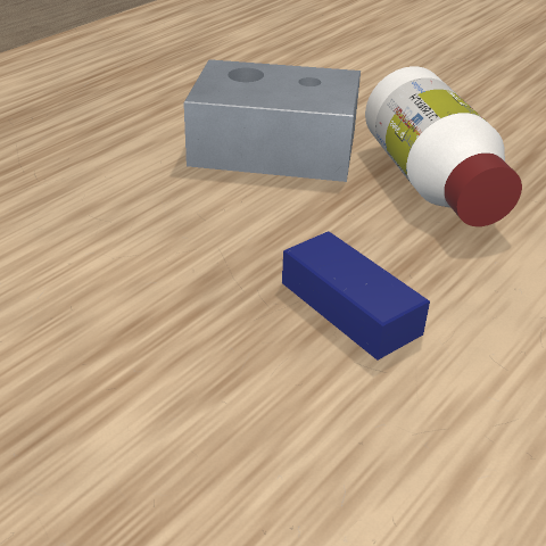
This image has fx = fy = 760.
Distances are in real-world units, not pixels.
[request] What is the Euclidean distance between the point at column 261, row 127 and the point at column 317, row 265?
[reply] 10.6 centimetres
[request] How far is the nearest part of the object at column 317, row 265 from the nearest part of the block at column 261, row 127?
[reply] 7.2 centimetres
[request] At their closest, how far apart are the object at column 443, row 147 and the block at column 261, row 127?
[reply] 0.5 centimetres
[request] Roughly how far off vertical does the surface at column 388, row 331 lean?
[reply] 1°
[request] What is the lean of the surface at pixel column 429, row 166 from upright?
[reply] 13°
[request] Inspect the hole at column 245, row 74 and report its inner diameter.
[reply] 1.9 centimetres
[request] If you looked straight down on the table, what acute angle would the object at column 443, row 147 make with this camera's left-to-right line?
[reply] 75°
